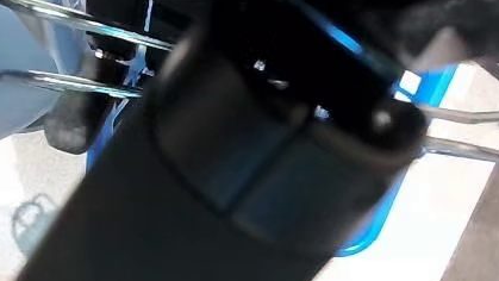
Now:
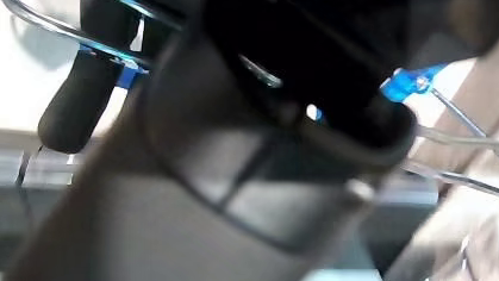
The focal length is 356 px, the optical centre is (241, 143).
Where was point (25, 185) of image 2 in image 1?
out of view
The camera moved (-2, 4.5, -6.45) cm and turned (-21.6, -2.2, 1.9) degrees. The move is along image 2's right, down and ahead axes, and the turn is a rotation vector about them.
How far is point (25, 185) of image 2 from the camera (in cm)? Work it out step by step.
In image 1: out of view, so can't triangulate
Depth by eye ≈ 60.2 cm
